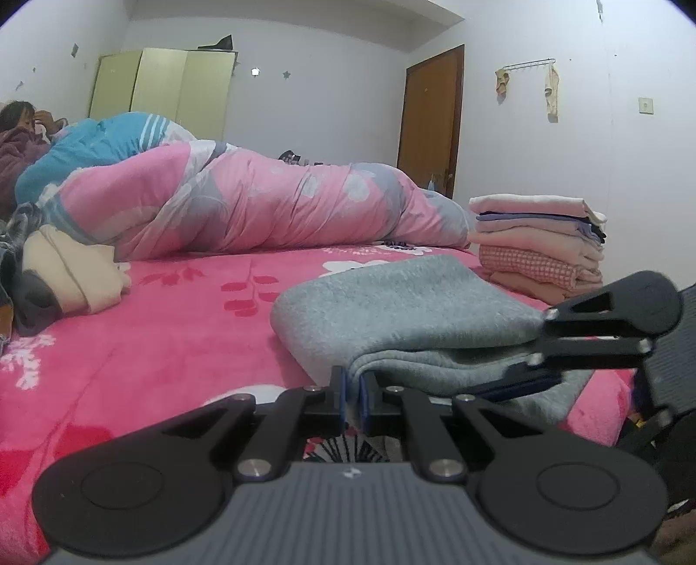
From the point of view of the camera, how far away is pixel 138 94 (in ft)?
4.89

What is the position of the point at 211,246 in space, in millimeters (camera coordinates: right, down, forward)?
(-316, -120, 681)

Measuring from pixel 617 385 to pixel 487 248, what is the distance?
0.52 metres

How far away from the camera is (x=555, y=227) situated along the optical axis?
0.58 m

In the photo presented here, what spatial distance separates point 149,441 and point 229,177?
2.342 ft

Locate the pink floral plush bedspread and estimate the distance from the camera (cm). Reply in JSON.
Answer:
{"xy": [152, 339], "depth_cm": 30.1}

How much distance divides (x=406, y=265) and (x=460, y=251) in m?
0.98

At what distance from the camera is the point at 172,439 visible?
66 millimetres

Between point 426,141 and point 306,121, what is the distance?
1027 millimetres

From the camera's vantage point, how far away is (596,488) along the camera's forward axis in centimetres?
4.3

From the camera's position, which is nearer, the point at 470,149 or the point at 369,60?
the point at 470,149

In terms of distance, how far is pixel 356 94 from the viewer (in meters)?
2.50

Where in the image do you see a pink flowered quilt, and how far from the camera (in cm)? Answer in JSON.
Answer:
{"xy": [260, 204], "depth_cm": 70.2}

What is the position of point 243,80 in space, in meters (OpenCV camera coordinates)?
(-0.880, -1.793, 2.113)

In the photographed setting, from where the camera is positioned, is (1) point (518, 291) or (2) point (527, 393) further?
(1) point (518, 291)

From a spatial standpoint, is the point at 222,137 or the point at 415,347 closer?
the point at 415,347

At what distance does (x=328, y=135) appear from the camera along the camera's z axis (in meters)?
2.56

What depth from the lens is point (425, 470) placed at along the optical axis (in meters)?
0.06

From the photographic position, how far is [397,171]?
1.05m
